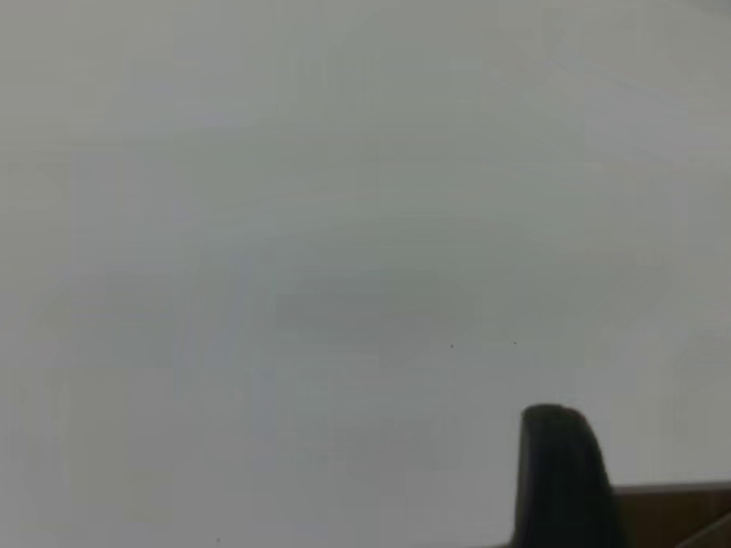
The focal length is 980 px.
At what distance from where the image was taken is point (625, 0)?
56.3 cm

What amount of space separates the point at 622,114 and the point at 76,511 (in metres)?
0.341

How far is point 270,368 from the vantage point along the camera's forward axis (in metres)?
0.477

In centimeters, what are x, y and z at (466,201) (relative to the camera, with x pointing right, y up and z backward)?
(5.3, 3.8, -51.1)

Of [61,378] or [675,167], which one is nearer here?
[61,378]

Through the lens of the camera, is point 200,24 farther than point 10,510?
Yes

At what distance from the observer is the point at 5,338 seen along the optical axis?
48.6 cm

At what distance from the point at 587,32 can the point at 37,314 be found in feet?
1.091

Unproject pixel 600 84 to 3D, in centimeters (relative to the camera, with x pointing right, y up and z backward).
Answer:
(13.0, 10.5, -54.0)

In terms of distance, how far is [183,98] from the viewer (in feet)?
1.774

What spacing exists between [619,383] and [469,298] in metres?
0.082

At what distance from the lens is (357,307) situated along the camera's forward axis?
489 mm

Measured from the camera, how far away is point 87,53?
1.818 ft

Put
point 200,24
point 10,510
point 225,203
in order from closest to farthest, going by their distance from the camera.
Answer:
1. point 10,510
2. point 225,203
3. point 200,24

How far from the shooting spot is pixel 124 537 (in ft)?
1.465

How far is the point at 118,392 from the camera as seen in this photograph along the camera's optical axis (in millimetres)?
473

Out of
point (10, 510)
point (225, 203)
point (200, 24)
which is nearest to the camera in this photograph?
point (10, 510)

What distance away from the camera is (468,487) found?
17.69 inches

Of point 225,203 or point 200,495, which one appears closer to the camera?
point 200,495

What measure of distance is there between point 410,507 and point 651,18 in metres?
0.309

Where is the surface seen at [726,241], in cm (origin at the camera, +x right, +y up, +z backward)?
(18.4, 1.6, -49.9)

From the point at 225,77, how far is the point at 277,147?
5.4cm

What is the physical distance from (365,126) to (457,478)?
19.5cm
